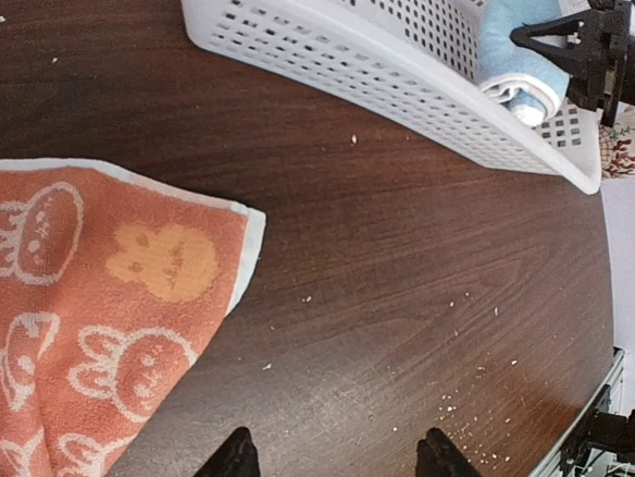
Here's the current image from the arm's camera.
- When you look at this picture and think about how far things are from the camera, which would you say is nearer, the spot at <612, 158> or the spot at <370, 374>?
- The spot at <370, 374>.
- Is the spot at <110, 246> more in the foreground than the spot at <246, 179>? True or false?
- True.
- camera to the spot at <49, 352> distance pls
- 5.6 inches.
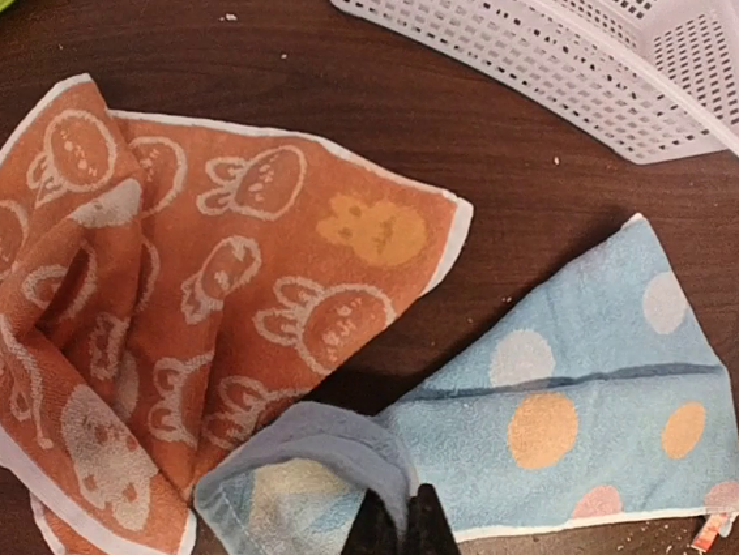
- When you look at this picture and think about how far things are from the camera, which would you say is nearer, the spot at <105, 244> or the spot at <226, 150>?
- The spot at <105, 244>.
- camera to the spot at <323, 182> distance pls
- 9.4 inches.
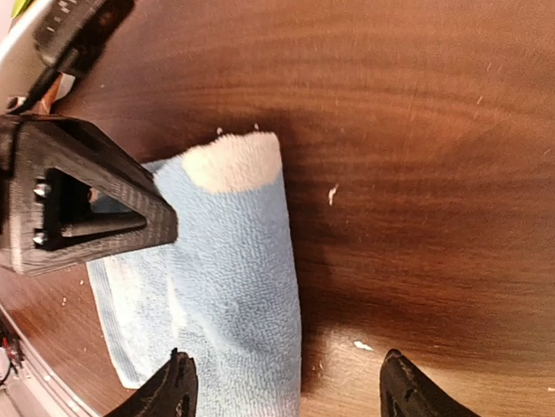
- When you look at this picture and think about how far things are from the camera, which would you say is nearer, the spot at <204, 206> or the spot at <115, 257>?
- The spot at <204, 206>.
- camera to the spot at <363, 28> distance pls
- 4.6 inches.
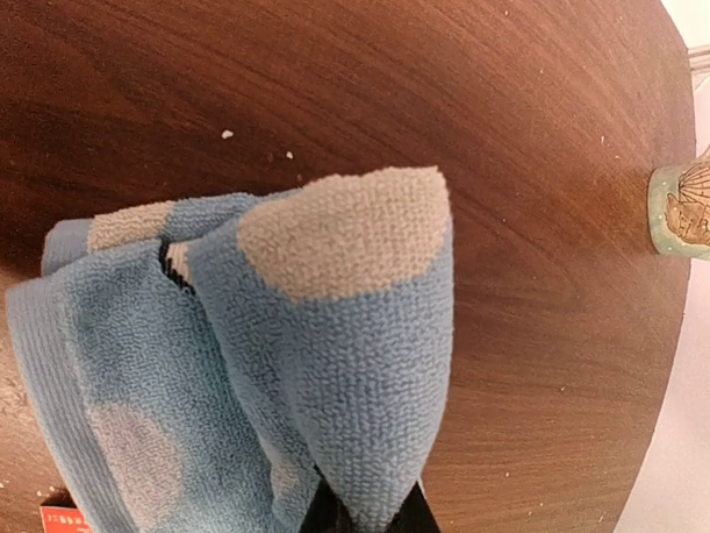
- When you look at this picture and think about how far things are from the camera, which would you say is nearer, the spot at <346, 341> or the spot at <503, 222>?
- The spot at <346, 341>.
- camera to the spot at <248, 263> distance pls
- 2.9 inches.
